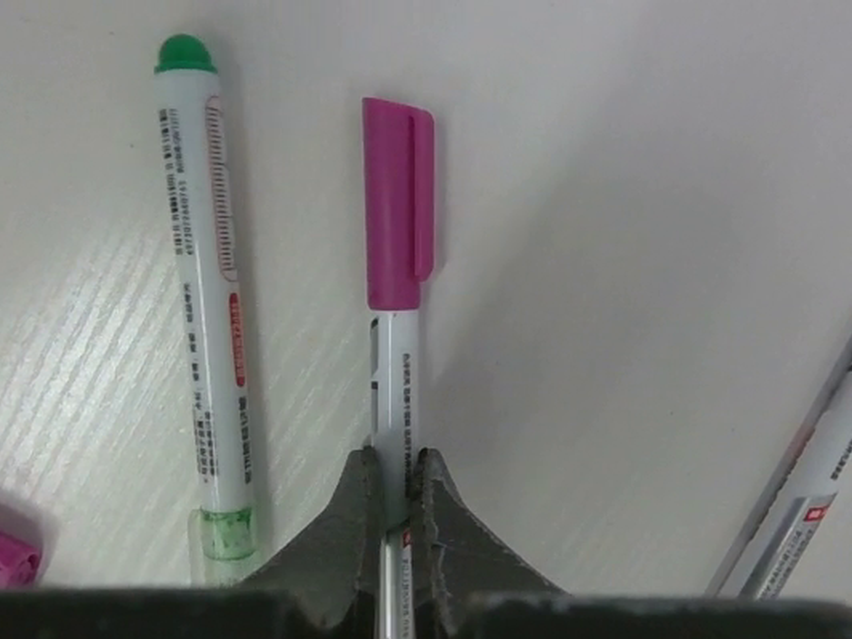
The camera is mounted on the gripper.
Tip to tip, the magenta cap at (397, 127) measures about 3.8 cm.
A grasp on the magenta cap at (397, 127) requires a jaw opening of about 1.3 cm.
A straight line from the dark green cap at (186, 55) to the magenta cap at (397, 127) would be 4.1 cm long.
